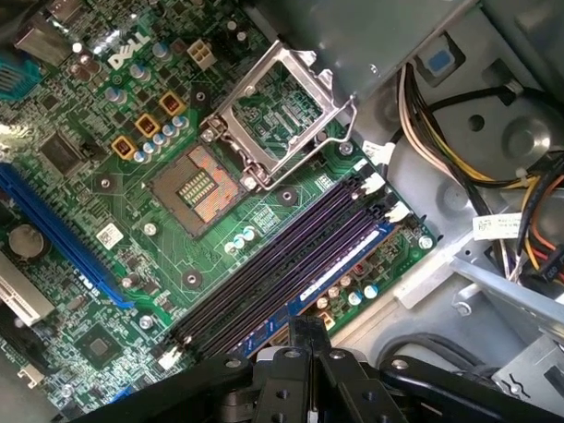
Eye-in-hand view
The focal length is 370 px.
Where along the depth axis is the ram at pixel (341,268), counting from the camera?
18.5 cm.
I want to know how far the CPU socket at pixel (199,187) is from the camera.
21.2 cm.
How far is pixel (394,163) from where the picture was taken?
22.1 cm.
